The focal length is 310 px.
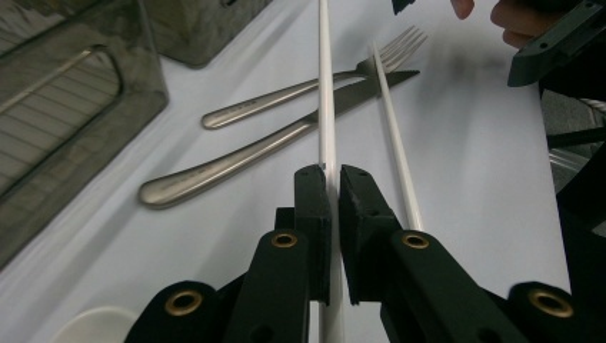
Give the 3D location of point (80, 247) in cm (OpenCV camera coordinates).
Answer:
(-10.6, 3.6, 14.6)

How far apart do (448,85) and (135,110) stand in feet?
0.770

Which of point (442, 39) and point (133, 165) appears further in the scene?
point (442, 39)

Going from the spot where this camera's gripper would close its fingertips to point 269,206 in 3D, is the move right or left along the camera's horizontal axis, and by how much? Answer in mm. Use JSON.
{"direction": "left", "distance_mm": 28}

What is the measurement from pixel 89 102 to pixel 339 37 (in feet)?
0.671

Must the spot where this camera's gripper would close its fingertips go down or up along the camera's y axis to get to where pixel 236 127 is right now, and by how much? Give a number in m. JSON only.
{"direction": "up", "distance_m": 0.036}

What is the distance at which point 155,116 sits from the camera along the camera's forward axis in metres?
0.194

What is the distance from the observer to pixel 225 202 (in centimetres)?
17.0

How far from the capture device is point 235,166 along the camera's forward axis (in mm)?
181

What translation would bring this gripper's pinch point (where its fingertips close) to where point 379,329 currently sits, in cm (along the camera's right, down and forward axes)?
(2.6, 6.6, 3.0)

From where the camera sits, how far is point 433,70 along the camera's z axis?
0.266 meters

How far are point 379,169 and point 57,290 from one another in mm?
177

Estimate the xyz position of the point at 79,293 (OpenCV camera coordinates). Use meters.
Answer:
(-0.099, 0.054, 0.135)

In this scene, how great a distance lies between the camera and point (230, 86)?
22.1cm

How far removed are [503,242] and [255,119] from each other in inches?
6.70

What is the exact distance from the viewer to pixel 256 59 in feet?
0.794

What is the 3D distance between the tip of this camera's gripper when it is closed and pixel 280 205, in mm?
65

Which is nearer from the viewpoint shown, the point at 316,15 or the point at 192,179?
the point at 192,179

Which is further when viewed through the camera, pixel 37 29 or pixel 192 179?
pixel 37 29

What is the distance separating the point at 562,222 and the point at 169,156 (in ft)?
1.083

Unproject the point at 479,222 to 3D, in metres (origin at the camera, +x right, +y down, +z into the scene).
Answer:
(0.106, 0.031, 0.186)

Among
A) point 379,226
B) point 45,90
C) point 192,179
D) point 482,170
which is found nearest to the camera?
point 379,226

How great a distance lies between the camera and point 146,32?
15.9 centimetres

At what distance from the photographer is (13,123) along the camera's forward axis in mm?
115

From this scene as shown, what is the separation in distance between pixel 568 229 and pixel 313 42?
0.279 meters

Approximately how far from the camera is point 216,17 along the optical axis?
0.217m

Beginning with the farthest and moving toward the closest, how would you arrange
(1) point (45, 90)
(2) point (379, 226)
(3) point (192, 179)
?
(3) point (192, 179), (1) point (45, 90), (2) point (379, 226)
